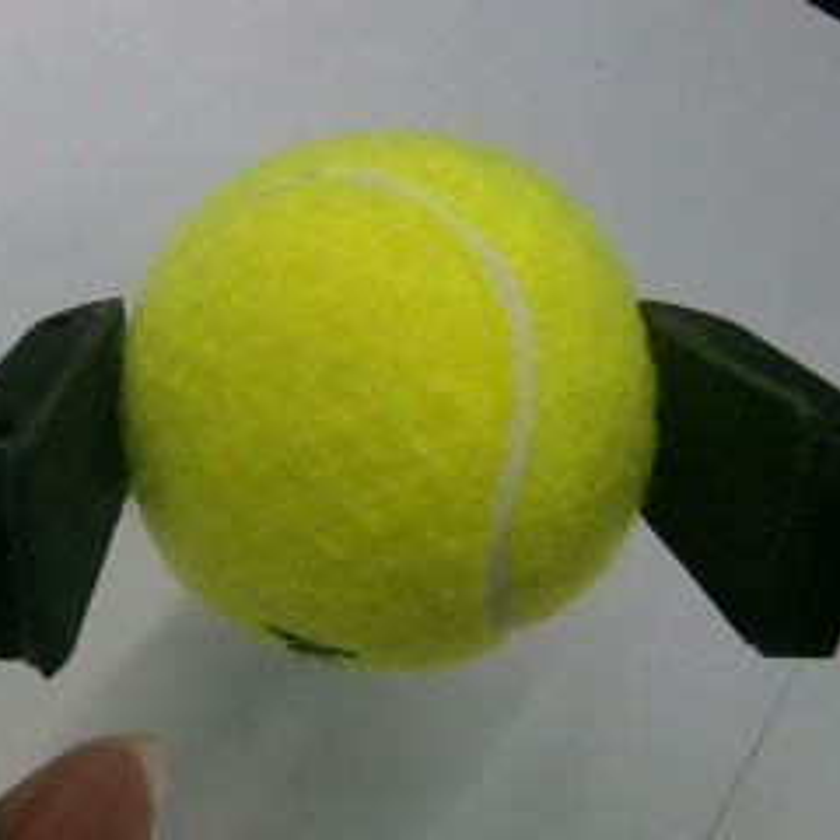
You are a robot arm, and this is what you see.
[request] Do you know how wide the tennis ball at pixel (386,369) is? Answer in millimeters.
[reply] ~66 millimeters
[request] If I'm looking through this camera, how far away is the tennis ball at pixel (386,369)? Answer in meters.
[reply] ~0.080 meters
